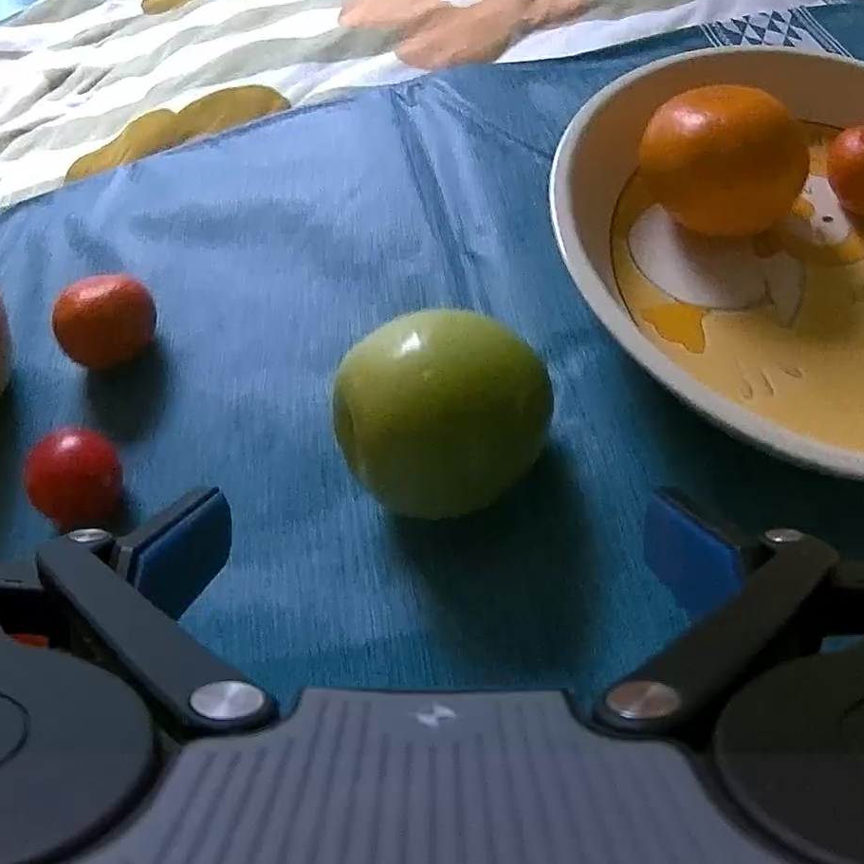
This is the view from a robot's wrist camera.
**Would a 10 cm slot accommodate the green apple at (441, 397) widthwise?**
yep

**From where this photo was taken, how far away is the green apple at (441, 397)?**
16.0 cm

